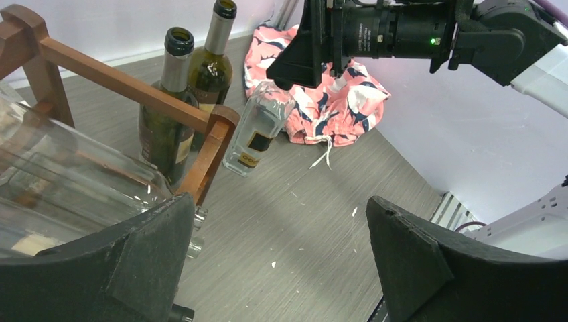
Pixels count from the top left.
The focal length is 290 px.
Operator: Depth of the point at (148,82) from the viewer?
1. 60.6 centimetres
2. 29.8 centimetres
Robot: 1
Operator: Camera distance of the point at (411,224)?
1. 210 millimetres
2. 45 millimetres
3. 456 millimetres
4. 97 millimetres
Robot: 4
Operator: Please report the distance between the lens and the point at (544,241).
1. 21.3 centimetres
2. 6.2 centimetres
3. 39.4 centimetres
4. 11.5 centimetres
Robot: 3
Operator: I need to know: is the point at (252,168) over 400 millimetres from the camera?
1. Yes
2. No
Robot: 1
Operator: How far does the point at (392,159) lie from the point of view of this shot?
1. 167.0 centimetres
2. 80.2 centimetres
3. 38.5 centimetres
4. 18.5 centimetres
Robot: 2
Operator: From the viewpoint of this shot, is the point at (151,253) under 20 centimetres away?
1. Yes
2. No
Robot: 1
